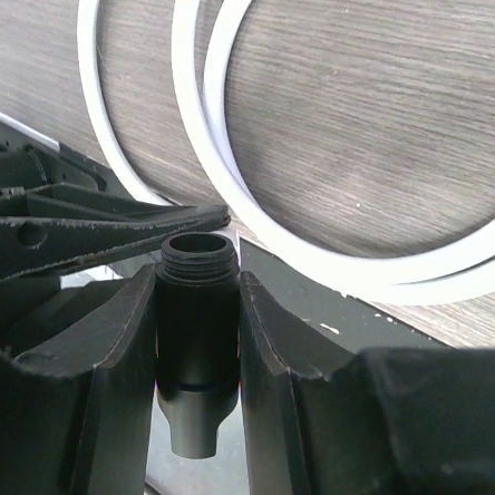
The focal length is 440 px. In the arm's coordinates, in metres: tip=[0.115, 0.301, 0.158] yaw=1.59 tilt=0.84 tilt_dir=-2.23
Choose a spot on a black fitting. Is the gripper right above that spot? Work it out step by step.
Black fitting: at (195, 331)
Going straight down, the gripper lands at: (362, 192)
Error right in the image ≈ 0.020 m, ignoring height (the point only appears left of the landing spot because of the viewpoint)
Error up in the image ≈ 0.002 m
Image right, in the arm's axes = (cos(yaw), sin(yaw)) = (cos(1.59), sin(1.59)) = (-0.019, 1.000)
Image up, in the arm's axes = (-sin(yaw), cos(yaw)) = (-1.000, -0.019)
Move = error right · image right + error up · image up = 0.020 · (-0.019, 1.000) + 0.002 · (-1.000, -0.019) = (-0.002, 0.020) m
Target = tip + move = (0.115, 0.301) + (-0.002, 0.020) = (0.113, 0.321) m
Distance to move = √((-0.002)² + 0.020²) = 0.02010 m
Lined up (within 0.02 m)? 0.02010 ≥ 0.02, so no
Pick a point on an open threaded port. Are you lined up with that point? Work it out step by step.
Open threaded port: at (195, 250)
Going straight down, the gripper lands at: (362, 192)
Error right in the image ≈ 0.008 m, ignoring height (the point only appears left of the landing spot because of the viewpoint)
Error up in the image ≈ 0.018 m, ignoring height (the point only appears below the landing spot because of the viewpoint)
Image right, in the arm's axes = (cos(yaw), sin(yaw)) = (cos(1.59), sin(1.59)) = (-0.019, 1.000)
Image up, in the arm's axes = (-sin(yaw), cos(yaw)) = (-1.000, -0.019)
Move = error right · image right + error up · image up = 0.008 · (-0.019, 1.000) + 0.018 · (-1.000, -0.019) = (-0.018, 0.008) m
Target = tip + move = (0.115, 0.301) + (-0.018, 0.008) = (0.097, 0.309) m
Distance to move = √((-0.018)² + 0.008²) = 0.01970 m
Lined up (within 0.02 m)? 0.01970 < 0.02, so yes
